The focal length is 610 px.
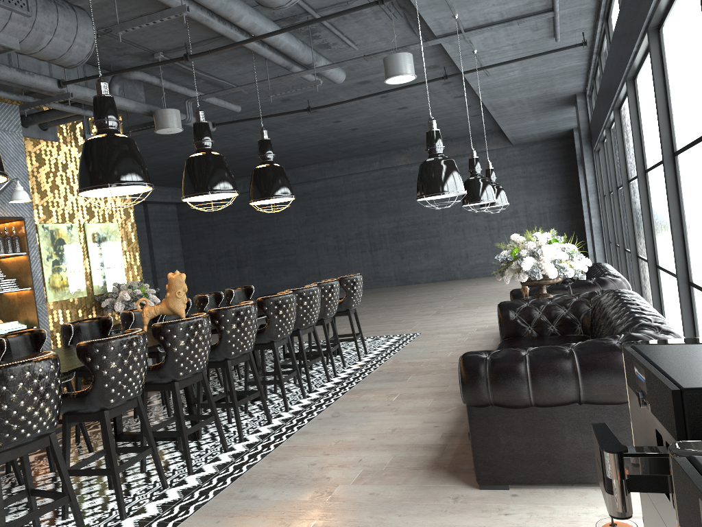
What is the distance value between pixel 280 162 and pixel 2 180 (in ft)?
49.2

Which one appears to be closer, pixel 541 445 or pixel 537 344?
pixel 541 445

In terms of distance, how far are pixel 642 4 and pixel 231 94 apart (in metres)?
7.70

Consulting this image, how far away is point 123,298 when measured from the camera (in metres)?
8.88

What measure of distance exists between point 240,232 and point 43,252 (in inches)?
523

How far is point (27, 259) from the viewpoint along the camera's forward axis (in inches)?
302

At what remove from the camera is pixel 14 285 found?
296 inches

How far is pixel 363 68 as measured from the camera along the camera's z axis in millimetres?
9988

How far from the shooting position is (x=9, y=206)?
7.56 meters

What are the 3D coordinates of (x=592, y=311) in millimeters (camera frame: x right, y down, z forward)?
(1992, 449, 5010)

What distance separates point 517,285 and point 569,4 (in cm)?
903

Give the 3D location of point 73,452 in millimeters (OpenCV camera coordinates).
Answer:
(-2394, 1679, 5235)

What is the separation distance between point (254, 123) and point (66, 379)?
888 cm

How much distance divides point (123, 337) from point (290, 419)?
2.11 meters

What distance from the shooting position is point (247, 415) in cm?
573

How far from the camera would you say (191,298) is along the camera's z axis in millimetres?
22352

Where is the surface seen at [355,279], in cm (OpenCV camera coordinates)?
(6, 28, 769)

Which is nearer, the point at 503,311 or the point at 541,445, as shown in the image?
the point at 541,445

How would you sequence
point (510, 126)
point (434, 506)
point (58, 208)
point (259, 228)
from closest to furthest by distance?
1. point (434, 506)
2. point (58, 208)
3. point (510, 126)
4. point (259, 228)

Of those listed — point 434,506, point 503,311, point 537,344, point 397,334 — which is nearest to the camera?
point 434,506

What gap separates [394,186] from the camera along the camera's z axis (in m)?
19.6

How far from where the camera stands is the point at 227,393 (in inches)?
216

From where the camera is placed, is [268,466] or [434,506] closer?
[434,506]
